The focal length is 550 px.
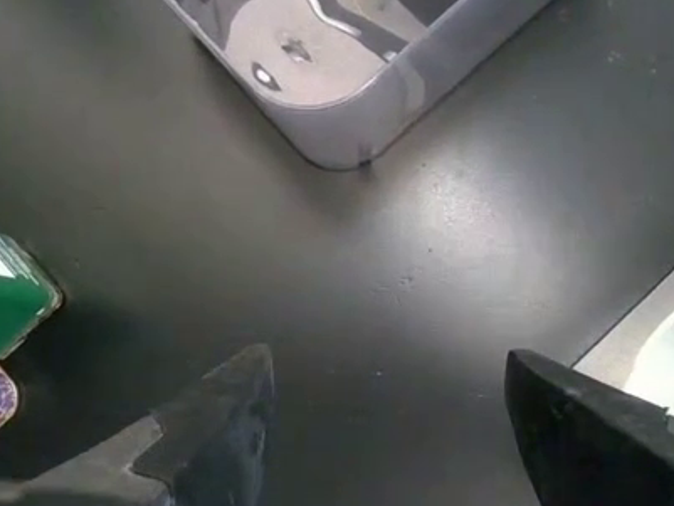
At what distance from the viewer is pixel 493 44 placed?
0.789ft

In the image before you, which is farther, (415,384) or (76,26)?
(76,26)

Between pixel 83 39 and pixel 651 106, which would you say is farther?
pixel 83 39

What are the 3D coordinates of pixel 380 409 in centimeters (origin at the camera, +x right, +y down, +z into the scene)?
(1.9, 6.7, 23.2)

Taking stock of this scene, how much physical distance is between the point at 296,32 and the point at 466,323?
0.15 meters

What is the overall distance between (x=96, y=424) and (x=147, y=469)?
212 millimetres

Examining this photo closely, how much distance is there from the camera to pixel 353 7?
258 mm

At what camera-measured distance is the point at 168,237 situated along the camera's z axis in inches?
10.00

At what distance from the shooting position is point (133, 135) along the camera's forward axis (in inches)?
10.39

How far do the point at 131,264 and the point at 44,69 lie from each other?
11.1 centimetres

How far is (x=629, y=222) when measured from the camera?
23.3 cm

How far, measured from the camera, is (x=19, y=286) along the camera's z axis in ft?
0.72

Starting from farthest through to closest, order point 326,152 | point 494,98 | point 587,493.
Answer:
1. point 494,98
2. point 326,152
3. point 587,493

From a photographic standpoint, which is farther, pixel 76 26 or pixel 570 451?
pixel 76 26

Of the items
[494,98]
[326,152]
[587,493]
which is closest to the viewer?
[587,493]

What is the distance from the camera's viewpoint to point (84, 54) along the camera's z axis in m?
0.27

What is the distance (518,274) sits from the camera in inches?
9.24

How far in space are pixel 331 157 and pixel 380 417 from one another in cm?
11.2

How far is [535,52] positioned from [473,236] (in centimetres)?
8.9

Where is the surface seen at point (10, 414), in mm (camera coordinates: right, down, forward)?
(-143, 71, 235)

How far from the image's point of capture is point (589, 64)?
0.806 feet

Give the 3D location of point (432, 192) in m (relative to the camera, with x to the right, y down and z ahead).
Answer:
(0.043, -0.027, 0.244)
